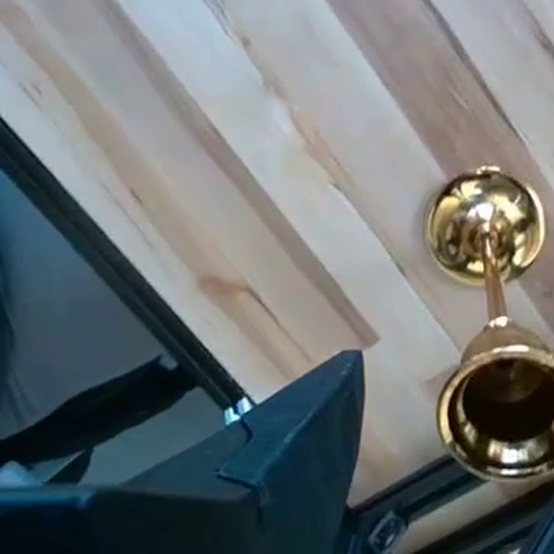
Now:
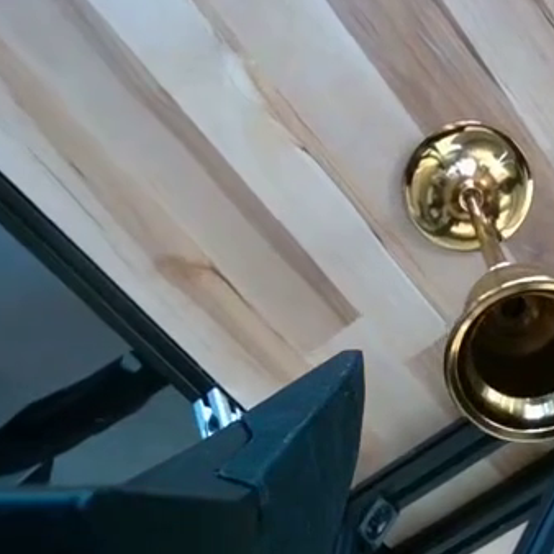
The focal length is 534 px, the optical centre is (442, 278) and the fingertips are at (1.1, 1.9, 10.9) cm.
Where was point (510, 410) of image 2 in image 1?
[490, 452]
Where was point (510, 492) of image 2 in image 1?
[512, 516]
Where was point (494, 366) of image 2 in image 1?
[481, 410]
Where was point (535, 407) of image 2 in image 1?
[511, 451]
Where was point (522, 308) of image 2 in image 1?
[509, 364]
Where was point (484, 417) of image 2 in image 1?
[467, 456]
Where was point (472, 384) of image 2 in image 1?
[460, 426]
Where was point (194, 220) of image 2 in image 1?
[234, 245]
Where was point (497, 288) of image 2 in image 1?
[487, 352]
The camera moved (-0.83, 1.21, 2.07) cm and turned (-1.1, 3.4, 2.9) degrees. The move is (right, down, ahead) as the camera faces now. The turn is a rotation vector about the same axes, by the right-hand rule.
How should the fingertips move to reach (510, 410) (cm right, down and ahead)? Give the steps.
Same point in image 1: (490, 452)
Lens distortion: small
With the camera's turn undone = (490, 452) rotated by (1.1, -3.4, -2.9) degrees = (466, 438)
Shift in x = 466 − 510 = -44 px
Pixels from centre = 466 − 442 = 24 px
Depth = (focal length × move right − pixels from centre × move ahead) ÷ shift = (534 × (-0.83) − 24 × 2.07) ÷ (-44) = (-443.22 − 49.68) ÷ (-44) = -492.9 ÷ (-44) = 11.2 cm
Right of the camera = (x − centre x) × depth ÷ focal length = (510 − 442) × 11.2 ÷ 534 = 1.4 cm
Down from the camera = (y − centre y) × depth ÷ focal length = (410 − 278) × 11.2 ÷ 534 = 2.8 cm
Offset = (right, down, depth) − fingertips = (1.4, 2.8, 11.2) − (1.1, 1.9, 10.9) = (0.3, 0.9, 0.3) cm
Is that point where the fingertips would close? yes
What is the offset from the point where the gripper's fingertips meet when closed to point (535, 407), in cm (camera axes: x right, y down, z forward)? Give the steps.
Same point in image 1: (511, 451)
Lens distortion: small
With the camera's turn undone = (511, 451) rotated by (1.1, -3.4, -2.9) degrees = (487, 436)
Shift in x = 487 − 535 = -48 px
Pixels from centre = 487 − 442 = 45 px
Depth = (focal length × move right − pixels from centre × move ahead) ÷ shift = (534 × (-0.83) − 45 × 2.07) ÷ (-48) = (-443.22 − 93.15) ÷ (-48) = -536.37 ÷ (-48) = 11.2 cm
Right of the camera = (x − centre x) × depth ÷ focal length = (535 − 442) × 11.2 ÷ 534 = 2.0 cm
Down from the camera = (y − centre y) × depth ÷ focal length = (407 − 278) × 11.2 ÷ 534 = 2.7 cm
Offset = (right, down, depth) − fingertips = (2.0, 2.7, 11.2) − (1.1, 1.9, 10.9) = (0.9, 0.8, 0.3) cm
Is that point where the fingertips would close? yes
